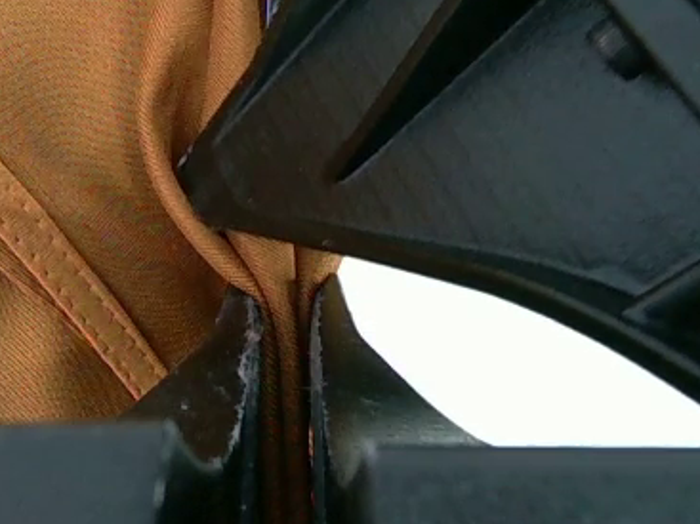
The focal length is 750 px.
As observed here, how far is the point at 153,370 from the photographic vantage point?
0.140 m

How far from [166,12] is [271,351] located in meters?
0.067

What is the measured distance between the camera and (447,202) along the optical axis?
0.095 m

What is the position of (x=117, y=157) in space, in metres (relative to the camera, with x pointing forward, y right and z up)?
(0.135, -0.043, 0.019)

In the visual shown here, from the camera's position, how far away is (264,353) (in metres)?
0.111

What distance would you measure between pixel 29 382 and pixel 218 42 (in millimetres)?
72

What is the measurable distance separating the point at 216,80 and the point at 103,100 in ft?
0.070

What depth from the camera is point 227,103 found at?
119 mm

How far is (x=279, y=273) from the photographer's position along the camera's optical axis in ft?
0.437

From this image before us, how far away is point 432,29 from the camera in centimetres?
8.6

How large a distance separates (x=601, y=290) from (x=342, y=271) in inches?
3.82

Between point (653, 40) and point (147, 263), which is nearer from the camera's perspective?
point (653, 40)

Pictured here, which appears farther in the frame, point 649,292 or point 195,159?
point 195,159

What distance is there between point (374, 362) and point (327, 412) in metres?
0.019

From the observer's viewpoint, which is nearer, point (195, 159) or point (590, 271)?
point (590, 271)

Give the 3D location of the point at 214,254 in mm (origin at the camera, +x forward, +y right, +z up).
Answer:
(133, -24, 1)

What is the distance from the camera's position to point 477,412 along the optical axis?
20.0 centimetres

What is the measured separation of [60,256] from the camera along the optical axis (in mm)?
129

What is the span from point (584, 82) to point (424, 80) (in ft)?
0.064

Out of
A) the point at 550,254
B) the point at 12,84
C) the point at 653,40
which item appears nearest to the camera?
the point at 653,40

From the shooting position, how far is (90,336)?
13.3cm

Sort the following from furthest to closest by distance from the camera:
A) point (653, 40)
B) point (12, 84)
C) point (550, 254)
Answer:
point (12, 84), point (550, 254), point (653, 40)

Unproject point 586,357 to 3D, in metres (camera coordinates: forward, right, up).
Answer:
(0.224, 0.068, -0.027)
